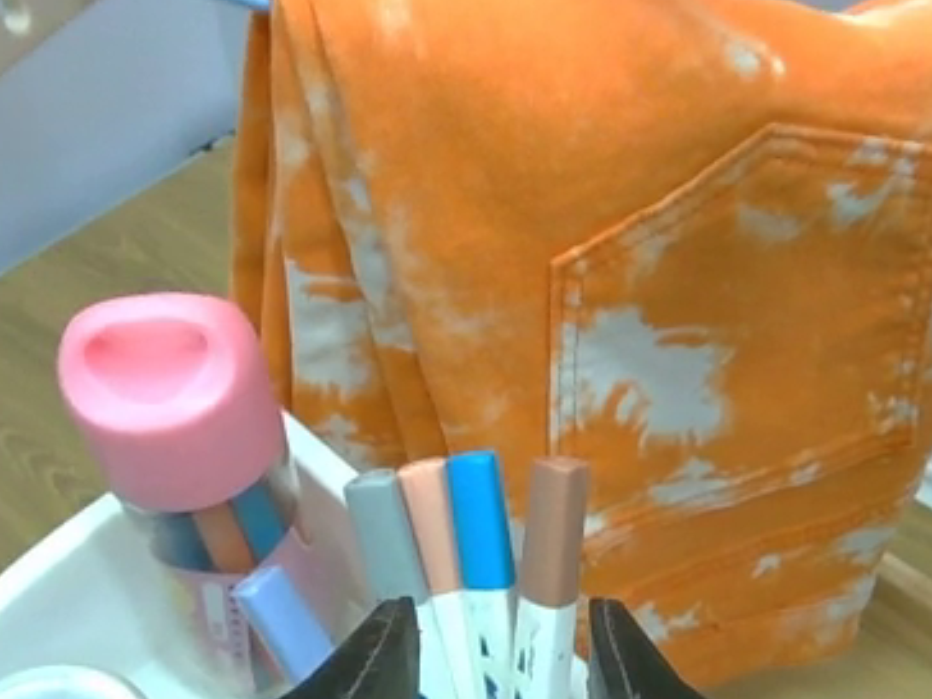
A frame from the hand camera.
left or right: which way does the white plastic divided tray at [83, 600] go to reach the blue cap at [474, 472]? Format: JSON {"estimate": "right"}
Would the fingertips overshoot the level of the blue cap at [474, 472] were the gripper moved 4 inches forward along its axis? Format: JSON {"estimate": true}
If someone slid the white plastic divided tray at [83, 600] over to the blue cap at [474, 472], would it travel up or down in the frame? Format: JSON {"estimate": "up"}
